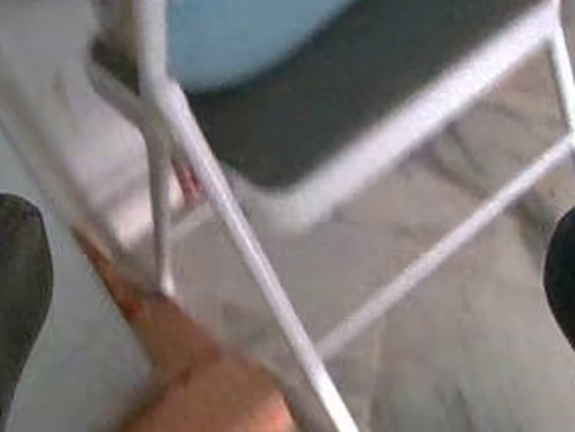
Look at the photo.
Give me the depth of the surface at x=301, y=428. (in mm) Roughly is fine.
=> 895 mm
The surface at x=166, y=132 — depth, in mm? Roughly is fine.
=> 692 mm
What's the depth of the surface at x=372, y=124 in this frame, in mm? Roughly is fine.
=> 702 mm
